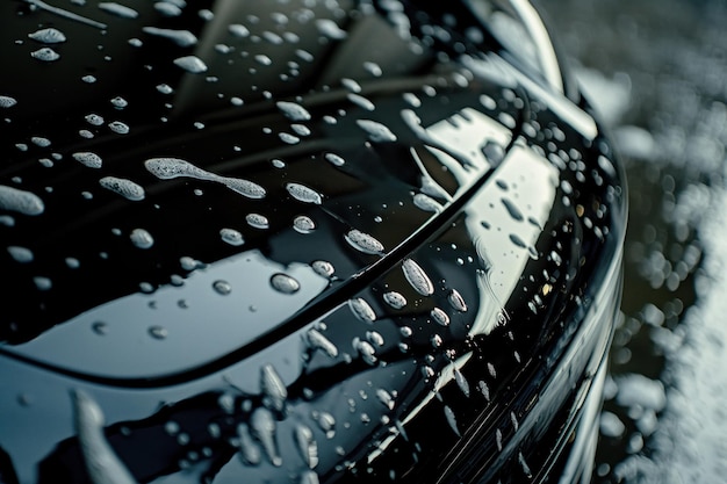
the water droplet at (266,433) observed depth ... 357 mm
